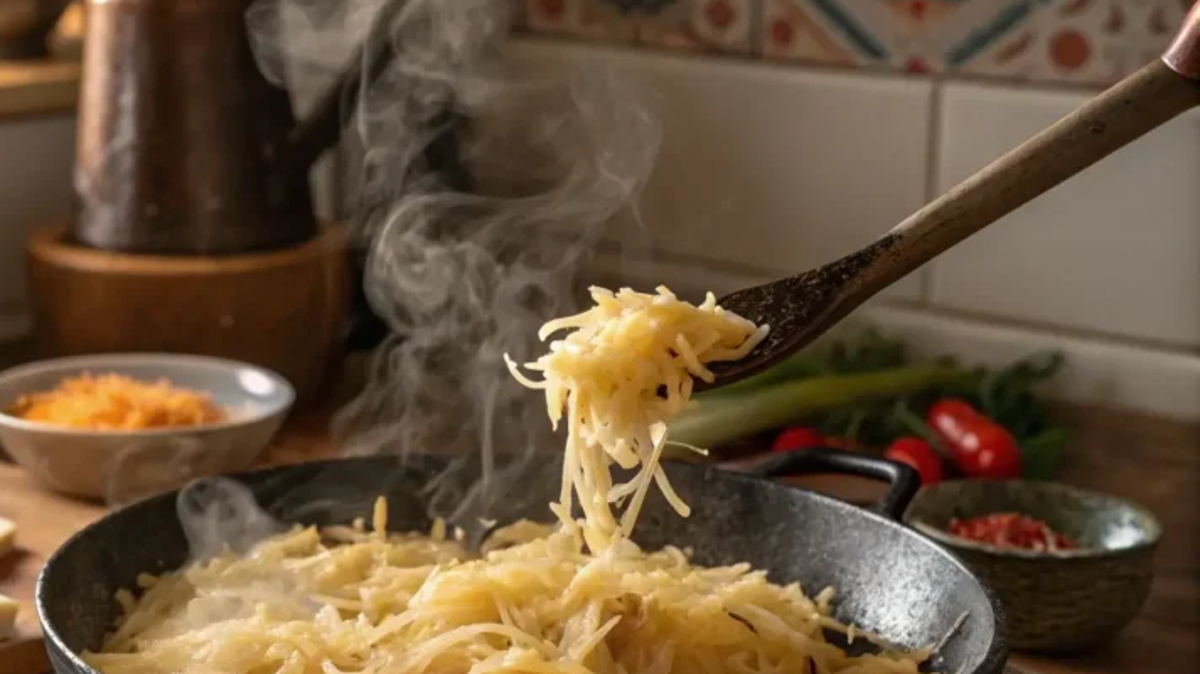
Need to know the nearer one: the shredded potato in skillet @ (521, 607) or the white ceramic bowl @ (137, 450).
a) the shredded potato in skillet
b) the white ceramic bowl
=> a
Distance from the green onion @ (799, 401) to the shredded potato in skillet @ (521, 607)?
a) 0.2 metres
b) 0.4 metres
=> b
